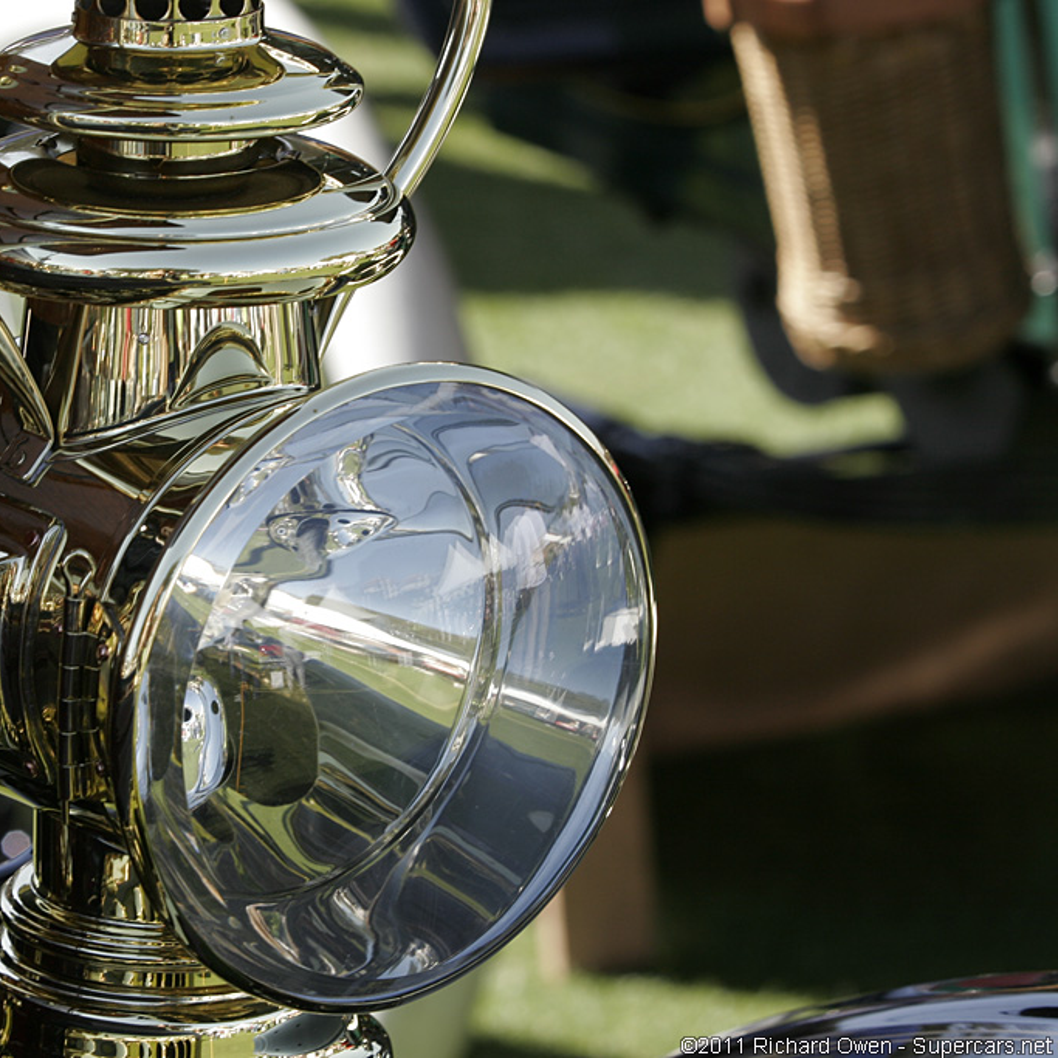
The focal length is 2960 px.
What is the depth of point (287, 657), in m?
0.607
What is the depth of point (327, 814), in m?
0.627
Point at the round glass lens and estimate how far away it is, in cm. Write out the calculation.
Location: (391, 687)
Edge pixels: (271, 992), (505, 383)
Size in the image = √((505 - 271)² + (992 - 383)²) = 652 px
Physical size ≈ 13.8 cm
Distance from the camera = focal length × physical size / size in the image = 2960 × 13.8 / 652 = 62.7 cm
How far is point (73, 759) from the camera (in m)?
0.621
